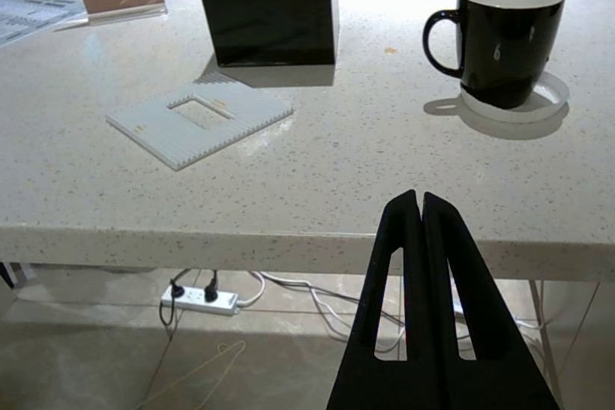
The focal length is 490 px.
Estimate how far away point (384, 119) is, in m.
0.461
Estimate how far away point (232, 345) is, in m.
1.304
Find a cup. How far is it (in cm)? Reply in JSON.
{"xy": [508, 12], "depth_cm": 39.8}
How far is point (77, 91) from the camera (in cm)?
50.8
